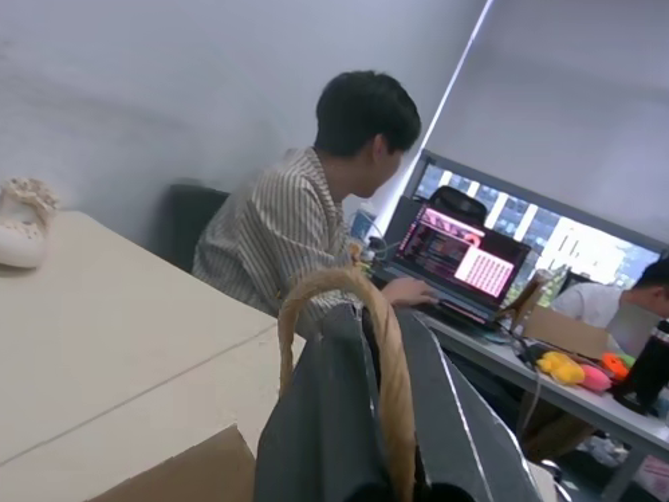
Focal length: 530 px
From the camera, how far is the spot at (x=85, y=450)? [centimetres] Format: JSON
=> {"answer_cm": 36.8}
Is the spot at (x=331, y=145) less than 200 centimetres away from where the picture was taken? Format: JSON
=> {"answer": true}
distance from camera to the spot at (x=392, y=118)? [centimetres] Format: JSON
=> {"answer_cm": 101.0}
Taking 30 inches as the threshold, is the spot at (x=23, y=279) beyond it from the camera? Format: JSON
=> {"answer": false}
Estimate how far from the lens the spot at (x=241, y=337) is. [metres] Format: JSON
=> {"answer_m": 0.669}
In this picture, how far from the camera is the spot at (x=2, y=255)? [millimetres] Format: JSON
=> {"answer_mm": 550}
